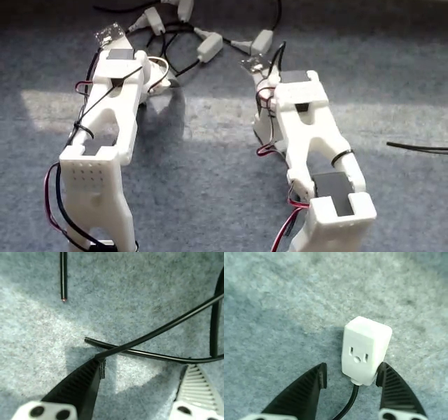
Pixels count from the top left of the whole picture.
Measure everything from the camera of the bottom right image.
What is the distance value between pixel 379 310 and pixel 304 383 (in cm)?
7.7

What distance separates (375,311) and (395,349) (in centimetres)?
4.0

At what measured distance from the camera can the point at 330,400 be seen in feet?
0.55

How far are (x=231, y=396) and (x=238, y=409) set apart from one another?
19 millimetres

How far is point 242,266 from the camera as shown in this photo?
0.11m

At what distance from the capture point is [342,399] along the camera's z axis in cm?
16.5

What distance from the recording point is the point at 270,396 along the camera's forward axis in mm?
164

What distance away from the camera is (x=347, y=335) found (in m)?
0.11

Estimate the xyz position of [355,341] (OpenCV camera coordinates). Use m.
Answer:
(0.011, 0.003, 0.106)

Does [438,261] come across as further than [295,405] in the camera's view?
Yes

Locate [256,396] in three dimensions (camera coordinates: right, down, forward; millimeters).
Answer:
(-87, 63, 164)

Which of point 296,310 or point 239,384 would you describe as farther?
point 239,384

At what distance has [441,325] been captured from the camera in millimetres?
129

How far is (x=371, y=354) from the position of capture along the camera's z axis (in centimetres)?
10.5

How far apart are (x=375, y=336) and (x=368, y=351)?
13 mm

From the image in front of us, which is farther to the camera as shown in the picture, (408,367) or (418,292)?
(408,367)

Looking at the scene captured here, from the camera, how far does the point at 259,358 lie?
145mm
